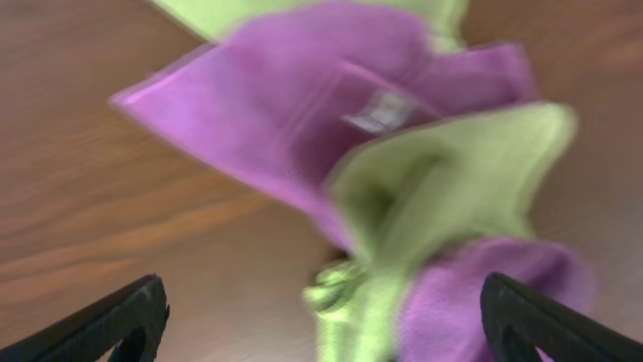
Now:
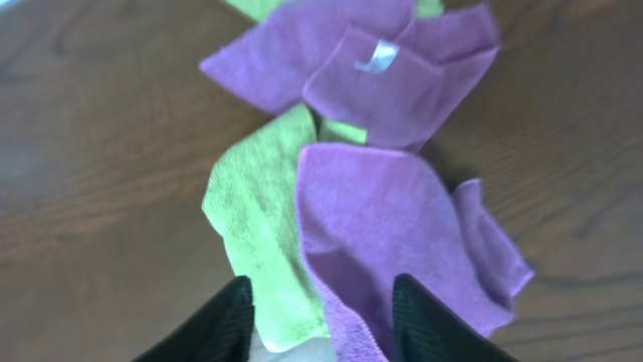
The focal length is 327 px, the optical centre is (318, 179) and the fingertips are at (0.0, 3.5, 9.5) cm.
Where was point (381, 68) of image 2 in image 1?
[381, 124]
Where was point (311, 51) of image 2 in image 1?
[287, 90]
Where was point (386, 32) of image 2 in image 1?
[389, 73]
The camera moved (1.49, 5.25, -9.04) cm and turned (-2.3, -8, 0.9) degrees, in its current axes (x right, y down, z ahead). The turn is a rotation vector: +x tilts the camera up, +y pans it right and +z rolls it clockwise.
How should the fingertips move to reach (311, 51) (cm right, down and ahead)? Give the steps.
In image 1: (287, 90)
Lens distortion: small
Without the rotation = (287, 90) rotated by (2.3, 8, -0.9) degrees = (331, 76)
Disparity in y = 76 - 51 = 25 px
Pixels from centre = 76 - 179 = -103 px
Depth = (focal length × move down - pixels from centre × move ahead) / disparity = (327 × 5.25 - (-103) × (-9.04)) / 25 = (1716.75 - 931.12) / 25 = 785.63 / 25 = 31.4 cm
Right of the camera = (x - centre x) × depth / focal length = (311 - 318) × 31.4 / 327 = -0.7 cm
Down from the camera = (y - centre y) × depth / focal length = (51 - 179) × 31.4 / 327 = -12.3 cm
From the fingertips = (right, down, depth) - fingertips = (-0.7, -12.3, 31.4) - (0.0, 3.5, 9.5) = (-0.7, -15.8, 21.9) cm
Between the fingers? no
